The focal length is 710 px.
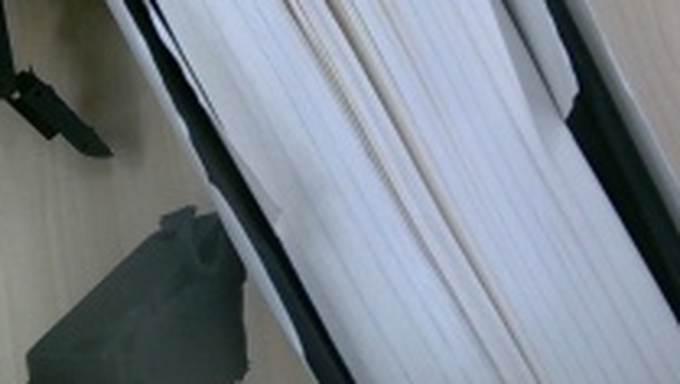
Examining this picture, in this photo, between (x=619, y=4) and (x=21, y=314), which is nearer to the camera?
(x=21, y=314)

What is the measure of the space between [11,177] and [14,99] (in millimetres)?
47

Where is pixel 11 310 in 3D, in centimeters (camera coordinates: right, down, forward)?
(-12.5, 4.6, 28.9)

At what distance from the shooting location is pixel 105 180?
30.4cm

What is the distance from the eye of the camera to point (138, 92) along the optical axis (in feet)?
1.035

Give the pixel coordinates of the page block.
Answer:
(476,226)

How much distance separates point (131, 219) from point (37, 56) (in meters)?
0.085

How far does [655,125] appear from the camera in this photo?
302 millimetres

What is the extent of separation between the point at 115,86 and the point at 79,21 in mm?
35

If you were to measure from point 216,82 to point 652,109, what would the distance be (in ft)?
0.852

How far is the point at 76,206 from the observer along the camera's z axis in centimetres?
30.1

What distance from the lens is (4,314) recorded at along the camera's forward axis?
0.289 m

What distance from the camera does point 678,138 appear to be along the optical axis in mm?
300

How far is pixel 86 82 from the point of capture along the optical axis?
0.317m

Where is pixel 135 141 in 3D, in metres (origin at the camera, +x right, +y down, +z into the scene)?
(-0.084, -0.021, 0.309)

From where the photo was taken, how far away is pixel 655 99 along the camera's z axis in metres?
0.305
